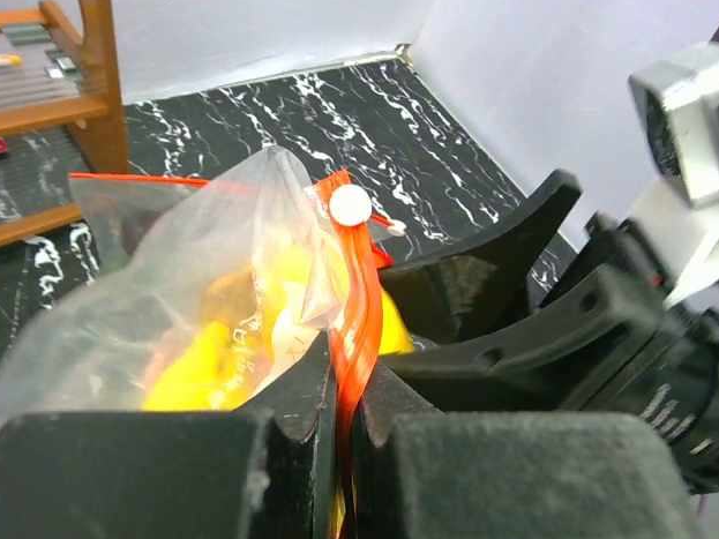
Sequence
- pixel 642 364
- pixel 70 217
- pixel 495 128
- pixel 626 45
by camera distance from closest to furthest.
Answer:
pixel 642 364 < pixel 70 217 < pixel 626 45 < pixel 495 128

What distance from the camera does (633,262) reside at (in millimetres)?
139

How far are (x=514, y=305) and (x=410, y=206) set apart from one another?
19.44 inches

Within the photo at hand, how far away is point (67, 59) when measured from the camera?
0.415 m

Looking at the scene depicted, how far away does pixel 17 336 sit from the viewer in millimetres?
422

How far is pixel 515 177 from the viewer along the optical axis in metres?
0.830

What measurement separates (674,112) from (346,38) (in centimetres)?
79.8

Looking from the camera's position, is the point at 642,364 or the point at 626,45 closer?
the point at 642,364

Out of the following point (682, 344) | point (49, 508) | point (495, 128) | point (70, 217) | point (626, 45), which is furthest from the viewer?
point (495, 128)

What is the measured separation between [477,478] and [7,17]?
0.576 metres

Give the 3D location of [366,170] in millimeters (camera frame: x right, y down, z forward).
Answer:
(11, -154, 707)

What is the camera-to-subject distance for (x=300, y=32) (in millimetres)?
747

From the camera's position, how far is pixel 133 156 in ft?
1.887

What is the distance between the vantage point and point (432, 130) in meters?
0.821

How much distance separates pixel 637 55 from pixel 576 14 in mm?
115

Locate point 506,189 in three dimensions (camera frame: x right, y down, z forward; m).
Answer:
(0.257, -0.140, 0.801)

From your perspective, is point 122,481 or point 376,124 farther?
point 376,124

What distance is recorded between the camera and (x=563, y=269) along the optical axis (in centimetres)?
74.2

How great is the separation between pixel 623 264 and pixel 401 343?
0.280ft

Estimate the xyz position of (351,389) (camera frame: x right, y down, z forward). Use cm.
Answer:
(-0.2, 2.5, 9.2)

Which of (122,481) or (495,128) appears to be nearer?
(122,481)

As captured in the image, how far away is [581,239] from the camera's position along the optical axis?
80.0 cm

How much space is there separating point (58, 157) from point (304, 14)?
0.431 meters
